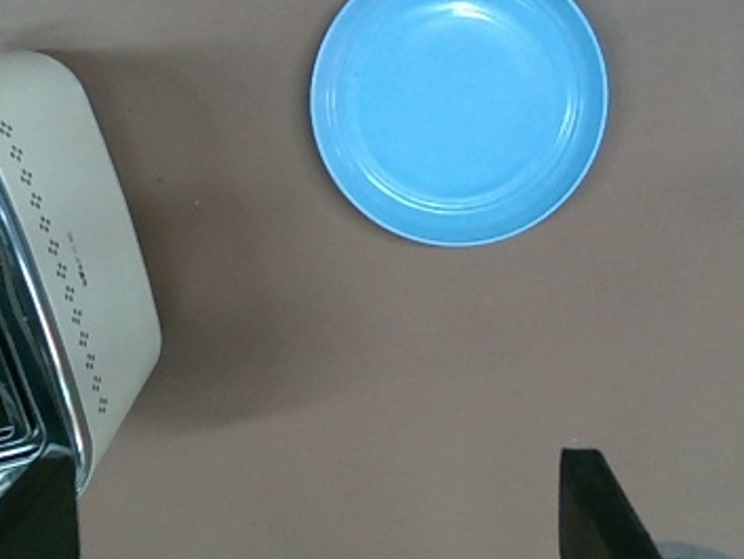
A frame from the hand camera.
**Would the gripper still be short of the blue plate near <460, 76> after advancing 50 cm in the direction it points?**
No.

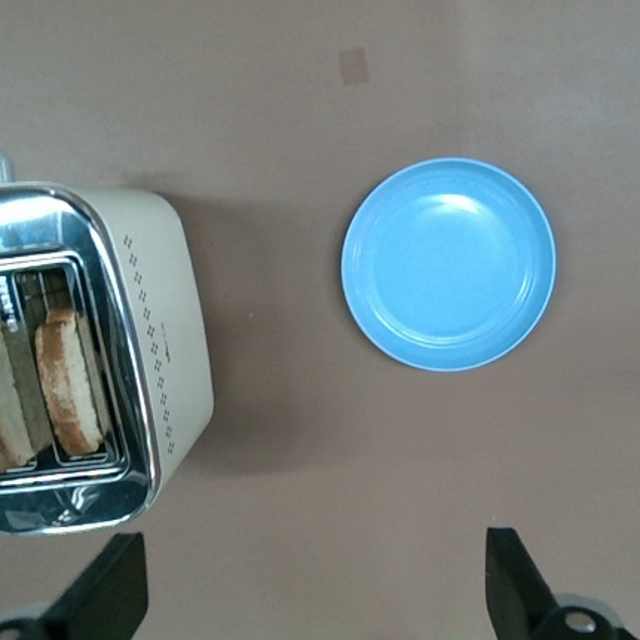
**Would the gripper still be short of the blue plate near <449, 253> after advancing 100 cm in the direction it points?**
No.

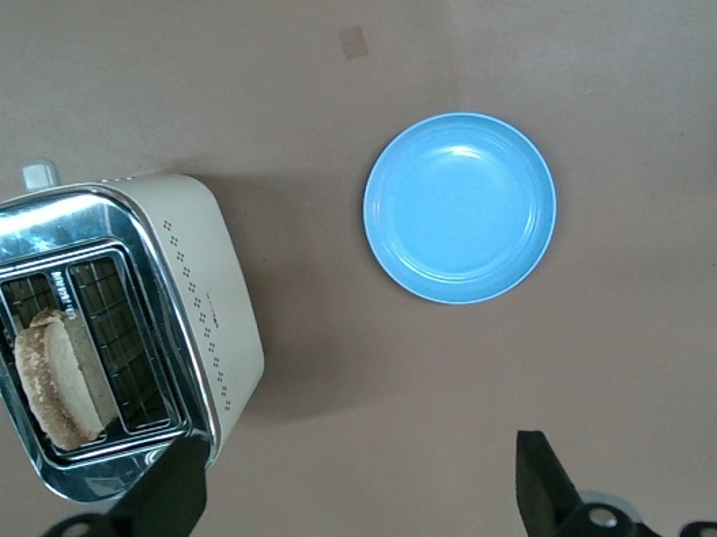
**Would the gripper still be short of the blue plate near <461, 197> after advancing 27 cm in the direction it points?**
Yes.

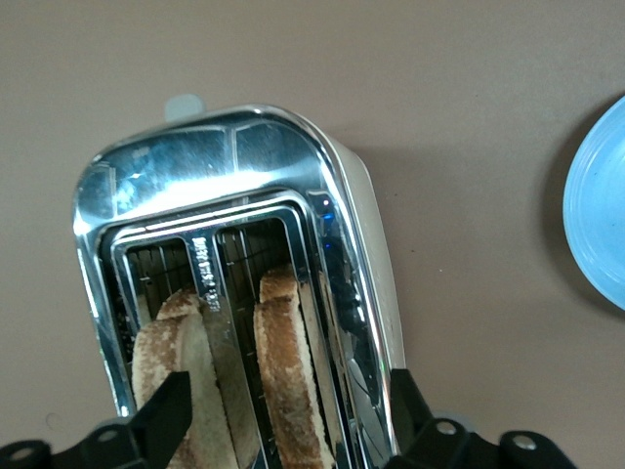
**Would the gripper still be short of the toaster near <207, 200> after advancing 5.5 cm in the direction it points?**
No.

